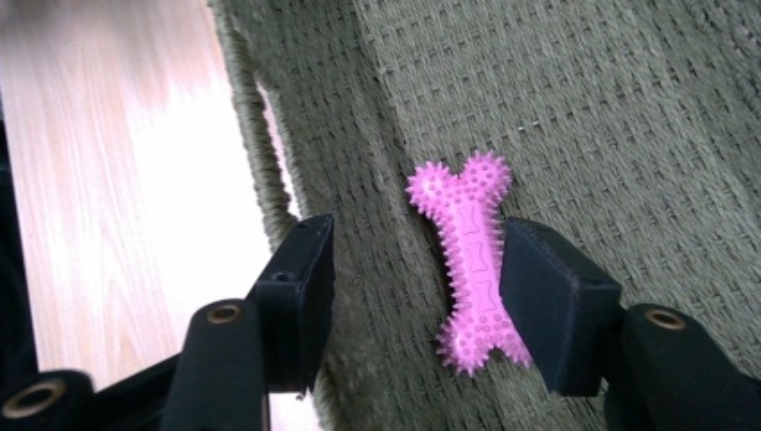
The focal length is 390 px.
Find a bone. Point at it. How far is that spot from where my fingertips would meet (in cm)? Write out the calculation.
Where the fingertips would meet: at (410, 238), depth ≈ 11.2 cm
Bone: at (471, 261), depth ≈ 20.3 cm
Forward = object depth − fingertip depth = 20.3 − 11.2 = 9.1 cm
Right of the fingertips ≈ 3.9 cm
Down from the fingertips ≈ 1.7 cm
Distance = √(forward² + right² + down²) = √(9.1² + 3.9² + 1.7²) = 10.0 cm
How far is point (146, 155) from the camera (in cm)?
29.4
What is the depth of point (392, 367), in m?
0.230
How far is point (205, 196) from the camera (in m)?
0.279
